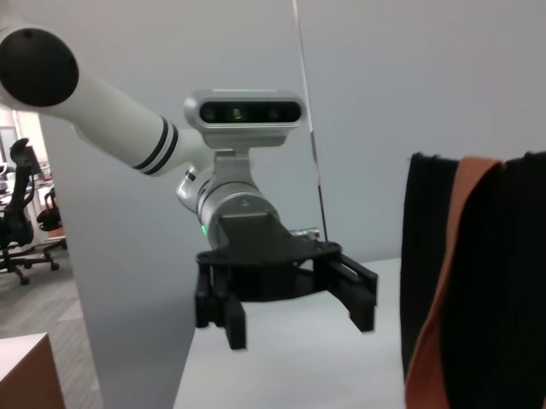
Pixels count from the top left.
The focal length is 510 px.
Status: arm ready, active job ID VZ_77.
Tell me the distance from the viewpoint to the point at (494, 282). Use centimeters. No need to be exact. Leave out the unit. 27
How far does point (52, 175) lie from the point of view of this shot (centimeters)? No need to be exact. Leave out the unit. 78
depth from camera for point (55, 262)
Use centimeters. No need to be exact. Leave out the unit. 412
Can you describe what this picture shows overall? A white robot arm with a dark gripper and a camera mounted on it reaches over a white surface in front of a plain grey panel. Black and orange-brown fabric hangs on the right side. On the left, past the panel, part of an office can be seen.
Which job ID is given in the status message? The active job ID is VZ_77.
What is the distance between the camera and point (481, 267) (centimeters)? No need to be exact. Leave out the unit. 27
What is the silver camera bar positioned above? It is above the dark gripper at the end of the robot arm.
